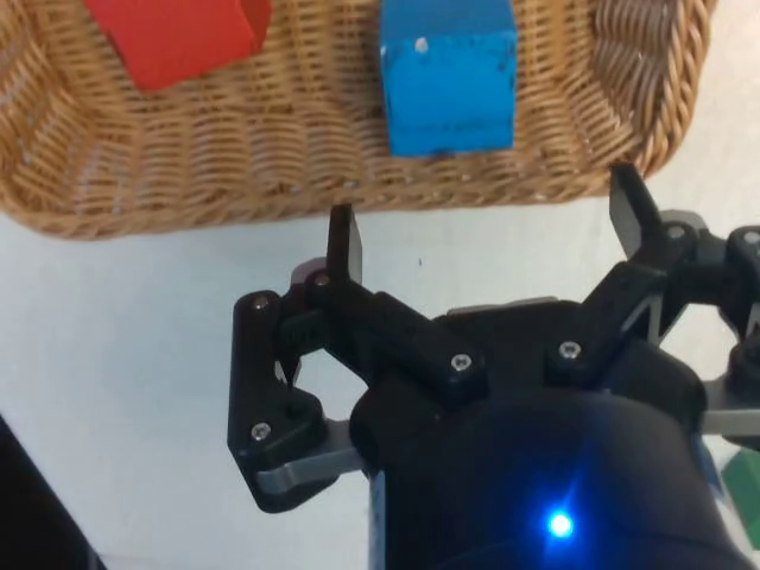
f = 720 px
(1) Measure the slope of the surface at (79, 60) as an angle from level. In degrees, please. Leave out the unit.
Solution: 1
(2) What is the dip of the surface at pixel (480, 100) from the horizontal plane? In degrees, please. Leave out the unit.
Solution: 9
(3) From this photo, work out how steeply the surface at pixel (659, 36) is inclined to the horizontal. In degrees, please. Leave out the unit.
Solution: 77
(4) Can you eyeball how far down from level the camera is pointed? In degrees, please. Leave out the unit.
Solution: 52
